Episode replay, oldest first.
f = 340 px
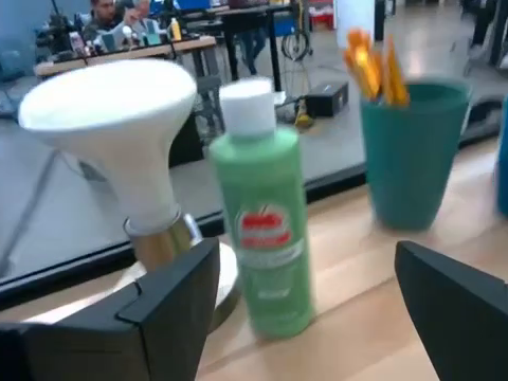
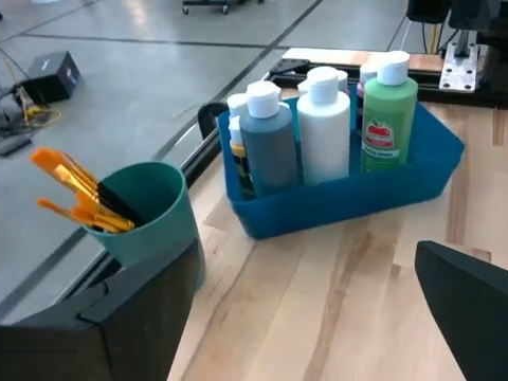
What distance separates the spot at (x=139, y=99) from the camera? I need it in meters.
2.61 meters
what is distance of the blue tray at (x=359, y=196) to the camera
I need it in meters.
0.36 meters
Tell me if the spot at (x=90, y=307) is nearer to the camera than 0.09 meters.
Yep
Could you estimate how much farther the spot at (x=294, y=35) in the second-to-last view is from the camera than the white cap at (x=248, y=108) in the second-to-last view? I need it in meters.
3.25 meters
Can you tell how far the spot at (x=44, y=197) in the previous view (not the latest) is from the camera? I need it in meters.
2.50 meters
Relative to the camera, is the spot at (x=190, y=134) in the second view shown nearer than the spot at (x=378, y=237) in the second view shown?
Nope
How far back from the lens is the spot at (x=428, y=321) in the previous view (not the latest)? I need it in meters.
0.08 meters
